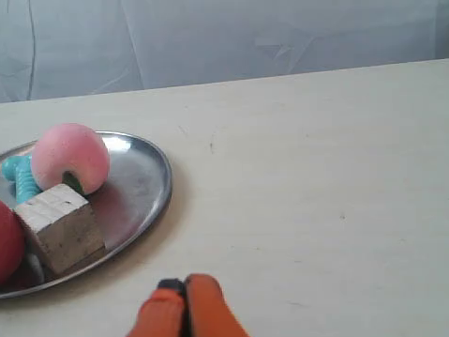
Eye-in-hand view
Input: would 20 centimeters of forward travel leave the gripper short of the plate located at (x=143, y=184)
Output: yep
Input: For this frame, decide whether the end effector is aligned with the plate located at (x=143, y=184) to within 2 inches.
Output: nope
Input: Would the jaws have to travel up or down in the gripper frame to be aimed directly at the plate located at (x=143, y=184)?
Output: down
